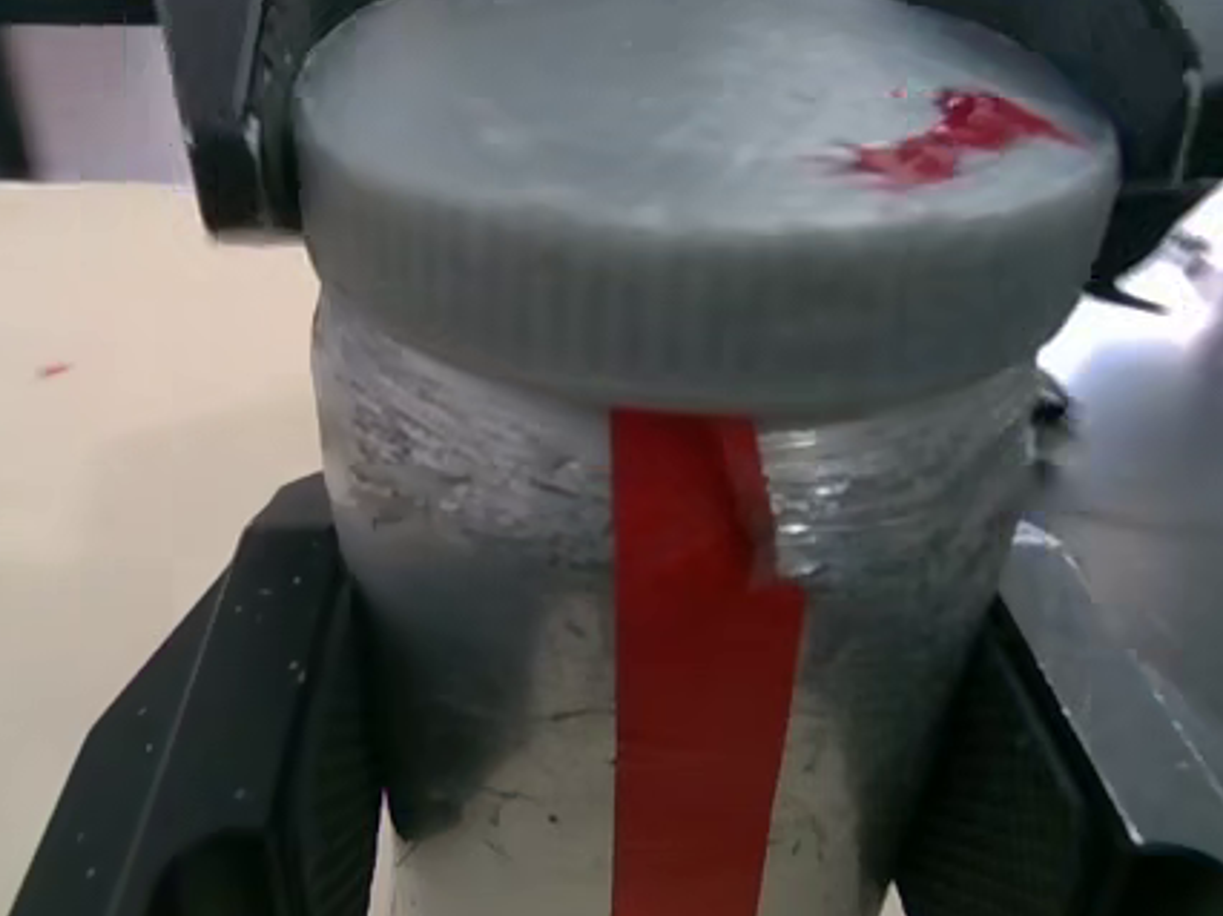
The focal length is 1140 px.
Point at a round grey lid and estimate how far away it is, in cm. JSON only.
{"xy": [879, 219], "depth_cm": 5.4}
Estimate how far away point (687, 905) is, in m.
0.07
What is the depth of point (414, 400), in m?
0.06
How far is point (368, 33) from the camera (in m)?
0.07
